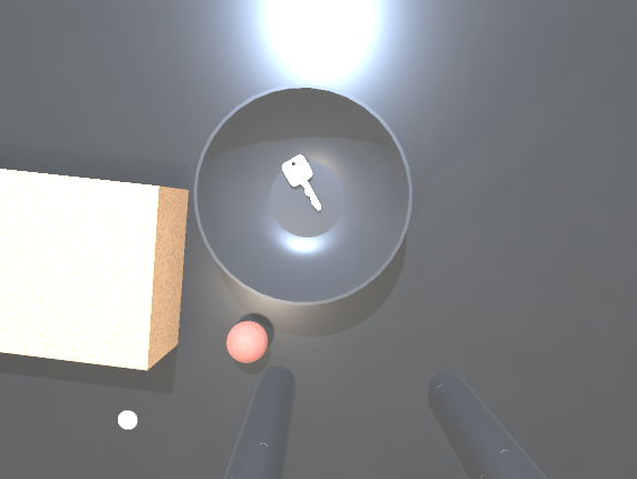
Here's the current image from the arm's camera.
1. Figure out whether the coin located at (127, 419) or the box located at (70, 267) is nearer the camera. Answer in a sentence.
The box is nearer.
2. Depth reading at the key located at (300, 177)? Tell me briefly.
Maybe 38.9 cm.
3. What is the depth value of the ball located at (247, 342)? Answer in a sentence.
It's about 37.2 cm away.
